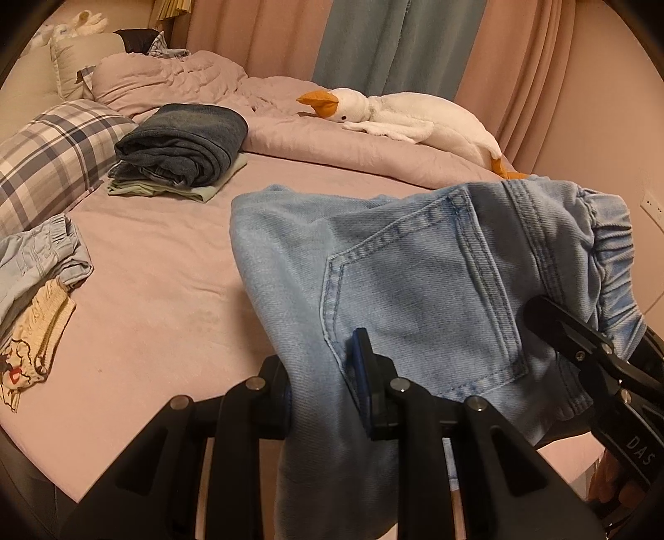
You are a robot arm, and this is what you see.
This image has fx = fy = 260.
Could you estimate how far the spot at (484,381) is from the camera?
Close to 4.2 in.

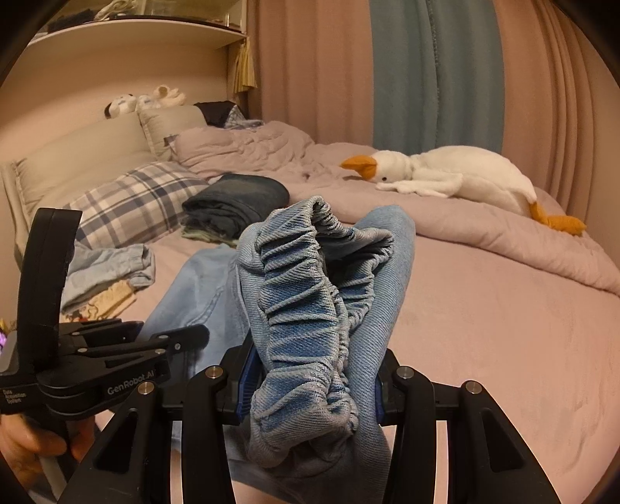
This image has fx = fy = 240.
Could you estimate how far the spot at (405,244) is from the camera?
Close to 4.6 in.

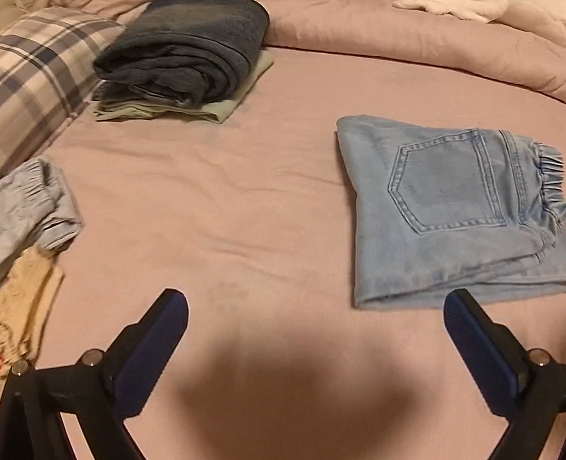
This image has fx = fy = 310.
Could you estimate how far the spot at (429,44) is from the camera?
Close to 15.4 in.

